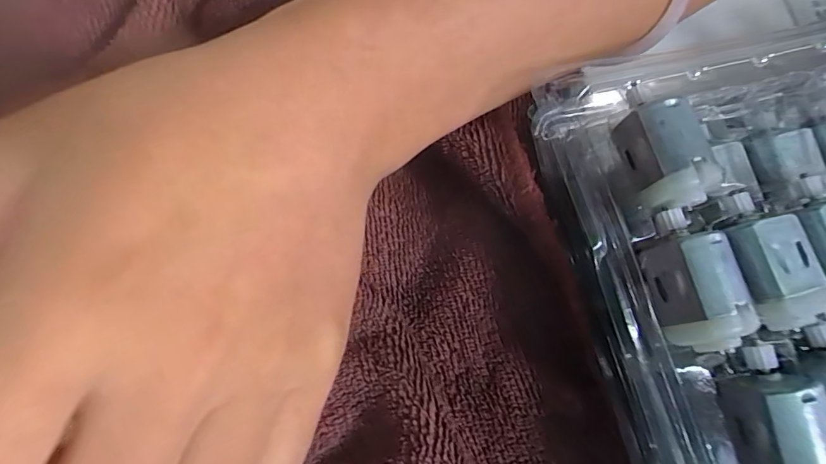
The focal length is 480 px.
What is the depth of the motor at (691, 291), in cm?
11.3
